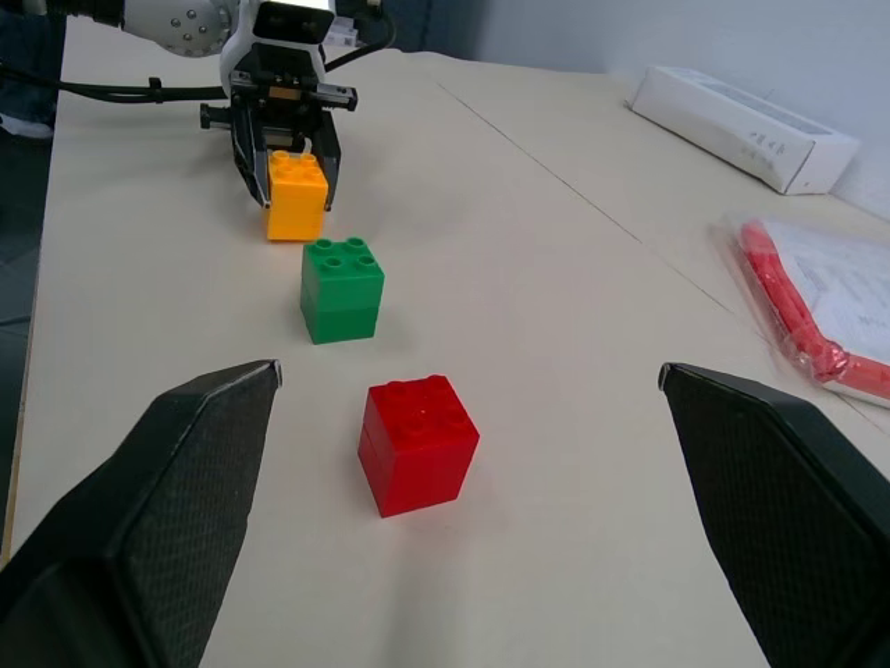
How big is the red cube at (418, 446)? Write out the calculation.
True size ≈ 4.9 cm
Edges: (401, 381), (434, 505)
Size in pixels = √((434 - 401)² + (505 - 381)²) = 128 px
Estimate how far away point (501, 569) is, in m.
0.20
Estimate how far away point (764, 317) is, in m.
0.38
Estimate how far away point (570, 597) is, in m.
0.19
